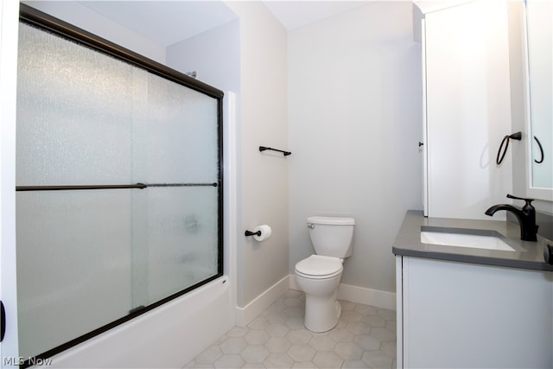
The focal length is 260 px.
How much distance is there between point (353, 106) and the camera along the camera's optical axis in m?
2.26

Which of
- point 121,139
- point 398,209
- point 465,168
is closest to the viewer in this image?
point 121,139

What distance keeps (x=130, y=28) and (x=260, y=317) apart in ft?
8.38

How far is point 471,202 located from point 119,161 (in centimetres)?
201

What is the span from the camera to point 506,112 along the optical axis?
1.49m

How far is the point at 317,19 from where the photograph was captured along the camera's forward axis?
2379 mm

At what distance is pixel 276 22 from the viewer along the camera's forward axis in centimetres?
238

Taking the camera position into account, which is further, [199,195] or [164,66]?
[199,195]

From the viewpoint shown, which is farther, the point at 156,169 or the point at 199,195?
the point at 199,195

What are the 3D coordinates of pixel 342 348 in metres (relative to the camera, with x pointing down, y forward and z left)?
(1.03, 1.61, -0.41)

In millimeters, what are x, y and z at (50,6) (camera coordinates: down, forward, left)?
(-1173, 1693, 1489)

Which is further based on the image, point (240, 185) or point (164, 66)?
point (240, 185)

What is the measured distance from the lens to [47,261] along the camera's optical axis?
106 centimetres

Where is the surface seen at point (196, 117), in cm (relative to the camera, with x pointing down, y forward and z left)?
(-46, 176, 55)

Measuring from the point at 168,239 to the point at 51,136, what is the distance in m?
0.77

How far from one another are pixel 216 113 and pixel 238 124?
178mm

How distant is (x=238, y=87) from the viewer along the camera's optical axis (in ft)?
6.26

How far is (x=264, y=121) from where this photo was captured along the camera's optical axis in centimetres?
218

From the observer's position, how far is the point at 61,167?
43.3 inches

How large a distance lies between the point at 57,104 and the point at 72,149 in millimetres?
192

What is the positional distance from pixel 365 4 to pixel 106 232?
8.40 ft

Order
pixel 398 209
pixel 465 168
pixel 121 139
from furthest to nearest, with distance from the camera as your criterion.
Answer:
pixel 398 209 > pixel 465 168 > pixel 121 139

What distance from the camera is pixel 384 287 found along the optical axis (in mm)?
2146
